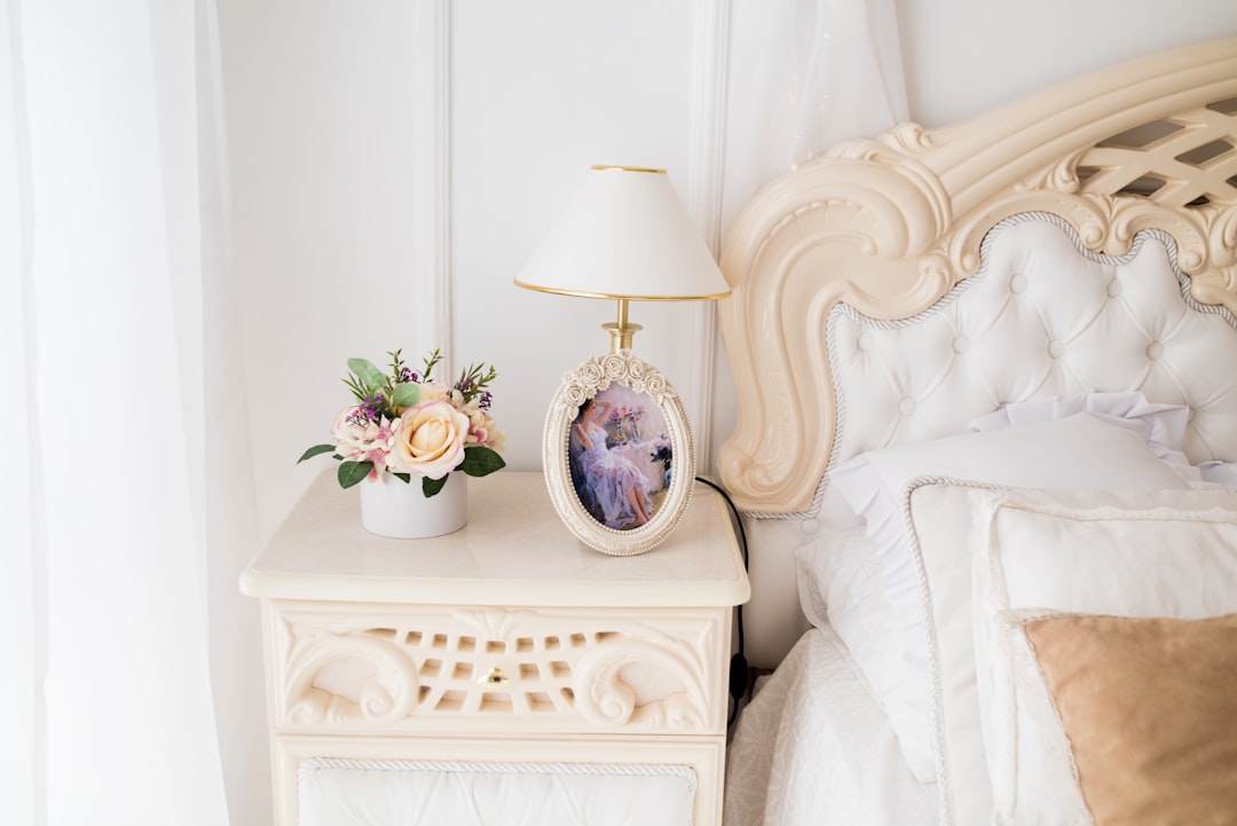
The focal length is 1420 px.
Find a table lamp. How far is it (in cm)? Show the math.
Position in the image: (616, 388)
Endpoints: (616, 551), (623, 166)
Apparent size = √((623 − 616)² + (551 − 166)²) = 385 px
Real size ≈ 40.0 cm
Depth = focal length × real size / apparent size = 1420 × 40.0 / 385 = 147.5 cm
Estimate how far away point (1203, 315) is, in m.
1.64
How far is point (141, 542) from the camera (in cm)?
129.5
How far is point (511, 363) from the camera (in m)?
1.71
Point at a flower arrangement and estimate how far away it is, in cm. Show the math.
Position in the image: (414, 424)
Endpoints: (302, 454), (493, 419)
Apparent size = √((493 − 302)² + (454 − 419)²) = 194 px
Real size ≈ 19.9 cm
Depth = focal length × real size / apparent size = 1420 × 19.9 / 194 = 145.7 cm
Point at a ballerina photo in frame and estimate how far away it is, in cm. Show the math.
Position in the image: (617, 454)
Endpoints: (609, 355), (628, 553)
Apparent size = √((628 − 609)² + (553 − 355)²) = 199 px
Real size ≈ 20.6 cm
Depth = focal length × real size / apparent size = 1420 × 20.6 / 199 = 147.0 cm
